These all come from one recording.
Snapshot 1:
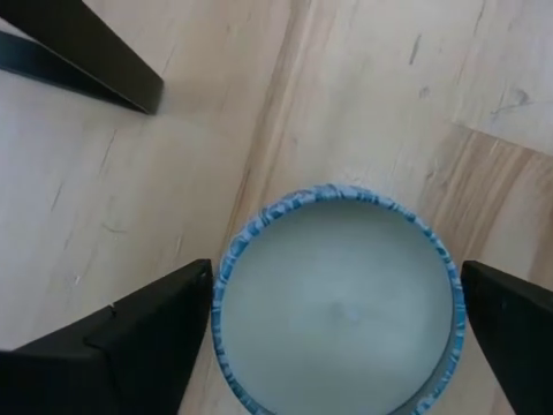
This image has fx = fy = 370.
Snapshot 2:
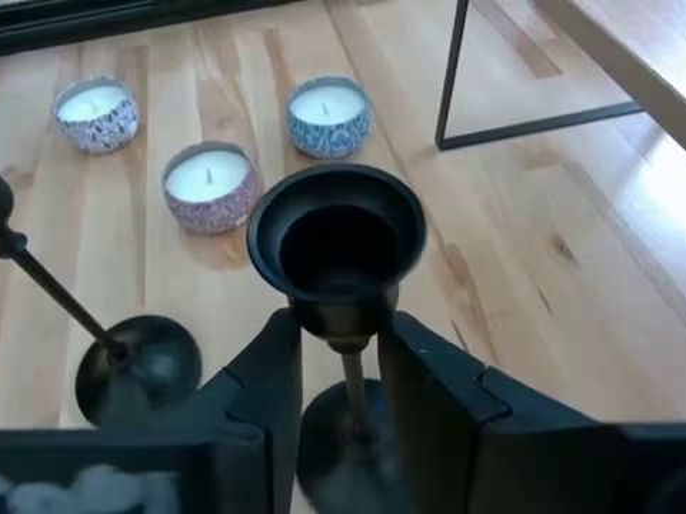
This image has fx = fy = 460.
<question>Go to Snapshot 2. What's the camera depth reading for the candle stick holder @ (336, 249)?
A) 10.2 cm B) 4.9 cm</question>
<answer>A</answer>
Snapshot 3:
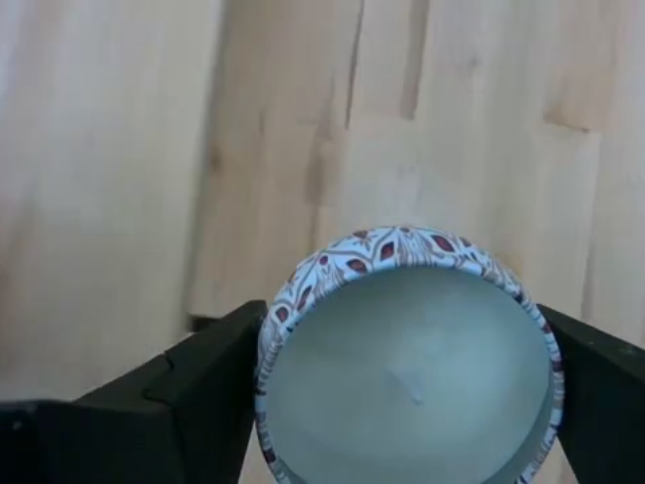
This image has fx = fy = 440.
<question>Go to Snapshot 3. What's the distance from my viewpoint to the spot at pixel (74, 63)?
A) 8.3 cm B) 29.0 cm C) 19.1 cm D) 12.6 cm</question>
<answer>B</answer>
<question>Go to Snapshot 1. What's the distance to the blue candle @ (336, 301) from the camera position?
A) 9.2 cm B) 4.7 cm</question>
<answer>A</answer>
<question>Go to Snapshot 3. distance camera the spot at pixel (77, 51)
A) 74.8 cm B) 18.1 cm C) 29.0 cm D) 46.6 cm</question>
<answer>C</answer>
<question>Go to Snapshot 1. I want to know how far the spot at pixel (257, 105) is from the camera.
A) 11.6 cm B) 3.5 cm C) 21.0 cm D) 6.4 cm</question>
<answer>A</answer>
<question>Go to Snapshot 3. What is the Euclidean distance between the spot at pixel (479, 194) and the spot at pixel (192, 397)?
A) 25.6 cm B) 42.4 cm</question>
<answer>A</answer>
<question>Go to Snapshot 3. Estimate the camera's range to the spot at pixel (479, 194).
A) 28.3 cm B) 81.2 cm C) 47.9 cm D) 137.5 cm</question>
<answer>A</answer>
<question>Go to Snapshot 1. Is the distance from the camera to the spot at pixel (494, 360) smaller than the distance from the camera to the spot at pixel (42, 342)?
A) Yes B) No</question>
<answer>B</answer>
